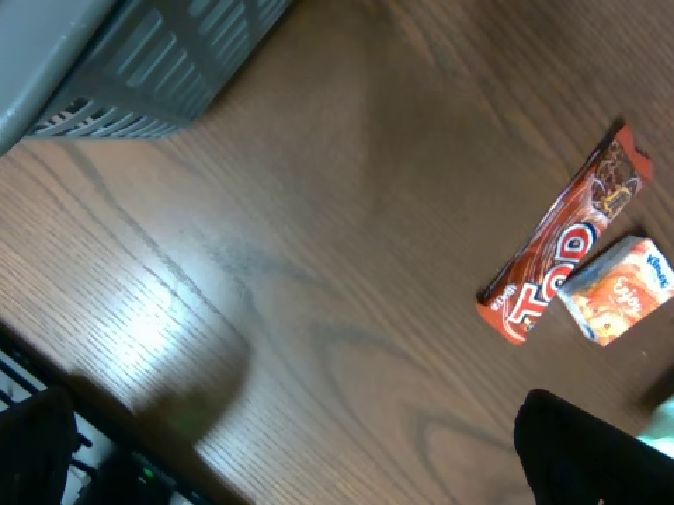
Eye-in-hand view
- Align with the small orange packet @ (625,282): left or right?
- Right
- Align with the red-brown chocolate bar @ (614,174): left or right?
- Right
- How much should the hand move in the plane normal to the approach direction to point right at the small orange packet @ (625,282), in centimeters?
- Right: 24.4 cm; down: 9.4 cm
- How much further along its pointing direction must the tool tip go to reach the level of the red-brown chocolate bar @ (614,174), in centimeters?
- About 25.8 cm
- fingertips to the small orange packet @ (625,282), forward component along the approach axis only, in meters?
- About 0.220 m
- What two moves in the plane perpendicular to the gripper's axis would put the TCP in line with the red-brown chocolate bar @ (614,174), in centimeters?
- Right: 23.8 cm; down: 2.3 cm
